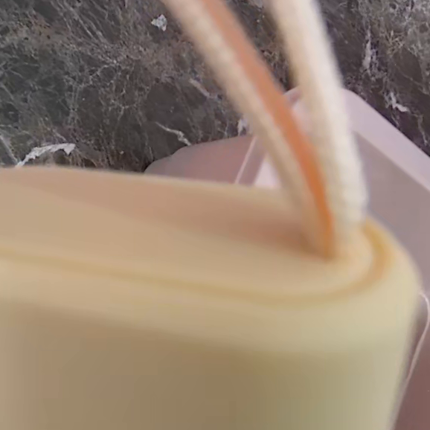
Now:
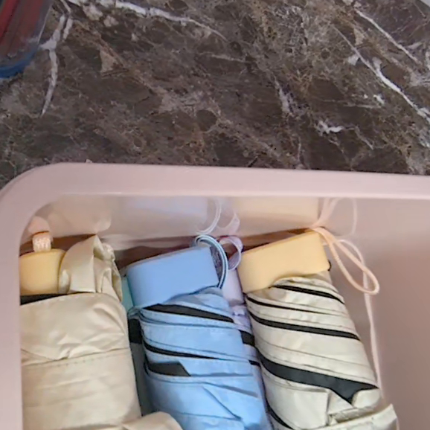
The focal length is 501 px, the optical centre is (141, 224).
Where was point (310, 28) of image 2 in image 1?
out of view
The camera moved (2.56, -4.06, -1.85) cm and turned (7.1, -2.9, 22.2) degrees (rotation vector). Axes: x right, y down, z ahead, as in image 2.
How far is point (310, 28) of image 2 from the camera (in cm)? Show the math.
Same point in image 1: out of view, so can't triangulate
Depth by eye ≈ 43.4 cm
